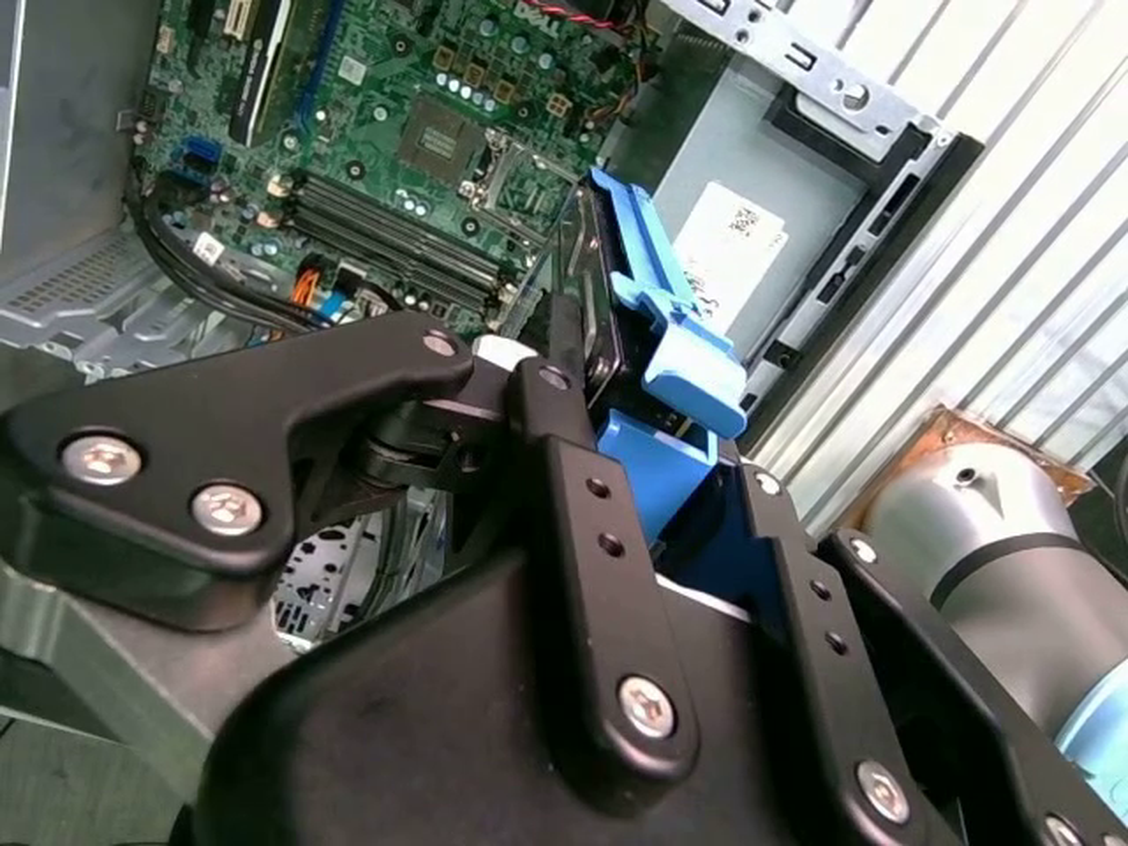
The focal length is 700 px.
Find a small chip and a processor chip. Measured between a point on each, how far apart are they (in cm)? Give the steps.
Small chip: pixel (355, 69), depth ≈ 38.5 cm
Processor chip: pixel (441, 141), depth ≈ 40.4 cm
Offset in the image plane ≈ 5.6 cm
Depth offset = 40.4 − 38.5 = 1.9 cm
Straight-line distance = √(offset in the image plane² + depth offset²) = √(5.6² + 1.9²) = 5.9 cm
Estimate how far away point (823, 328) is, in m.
0.30
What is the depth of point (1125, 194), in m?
0.45
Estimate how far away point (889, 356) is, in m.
0.50
